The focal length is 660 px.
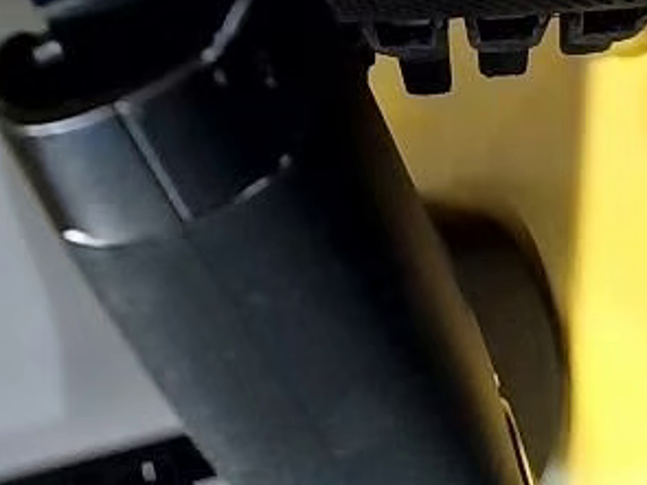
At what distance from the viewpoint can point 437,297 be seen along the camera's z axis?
0.214ft

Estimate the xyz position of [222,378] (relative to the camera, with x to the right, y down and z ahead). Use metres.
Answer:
(-0.009, 0.013, 0.063)

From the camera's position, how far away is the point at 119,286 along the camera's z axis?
2.35 inches

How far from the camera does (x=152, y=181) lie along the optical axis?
5.4 centimetres

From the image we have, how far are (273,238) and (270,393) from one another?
16 mm

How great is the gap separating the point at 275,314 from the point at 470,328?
2.3cm

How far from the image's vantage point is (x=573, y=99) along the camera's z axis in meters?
0.174

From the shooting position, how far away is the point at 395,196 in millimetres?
62

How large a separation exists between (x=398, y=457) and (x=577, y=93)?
138mm

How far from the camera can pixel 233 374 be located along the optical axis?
0.062 meters

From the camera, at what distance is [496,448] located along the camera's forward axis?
0.241 ft

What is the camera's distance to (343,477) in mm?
68

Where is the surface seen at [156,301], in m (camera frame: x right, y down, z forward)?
(-0.014, 0.005, 0.059)

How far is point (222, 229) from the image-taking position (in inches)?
2.15

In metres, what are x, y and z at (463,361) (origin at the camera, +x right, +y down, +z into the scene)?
(0.015, 0.013, 0.068)
